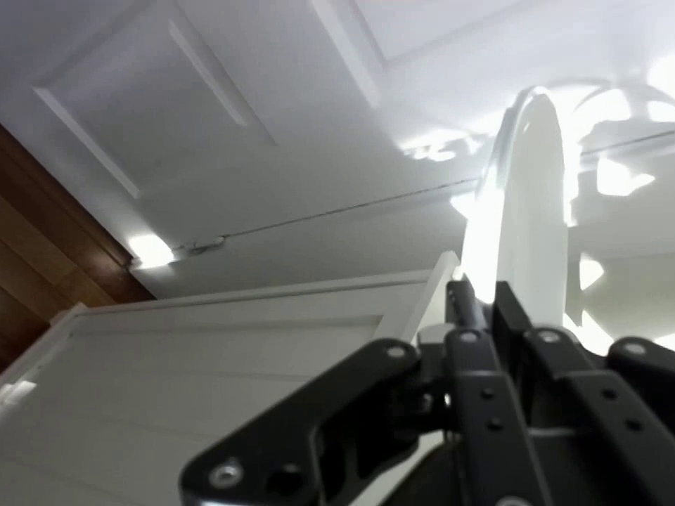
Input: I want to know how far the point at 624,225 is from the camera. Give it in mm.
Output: Roughly 530 mm from the viewpoint.
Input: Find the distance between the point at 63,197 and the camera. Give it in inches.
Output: 42.5 in or so.
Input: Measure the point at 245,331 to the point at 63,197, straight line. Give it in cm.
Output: About 69.5 cm, straight-line.
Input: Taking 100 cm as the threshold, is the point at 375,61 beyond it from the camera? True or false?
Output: false
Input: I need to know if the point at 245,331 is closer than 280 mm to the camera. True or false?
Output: false
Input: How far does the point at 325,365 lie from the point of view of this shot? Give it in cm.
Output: Looks like 44.6 cm.
